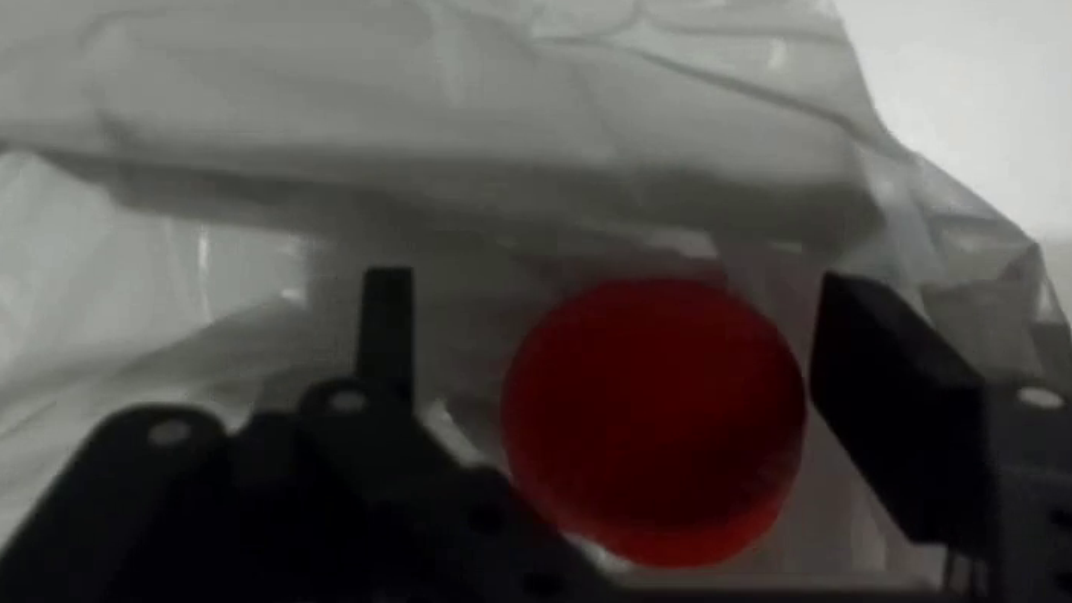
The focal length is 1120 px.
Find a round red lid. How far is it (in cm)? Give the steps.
Location: (655, 423)
Opposite edges: (500, 422), (807, 422)
Size in pixels = 807 - 500 = 307 px
Physical size ≈ 4.5 cm
Distance from the camera = focal length * physical size / size in pixels = 1120 * 4.5 / 307 = 16.4 cm
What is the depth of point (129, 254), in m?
0.19
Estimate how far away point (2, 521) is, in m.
0.19
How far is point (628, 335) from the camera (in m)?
0.16
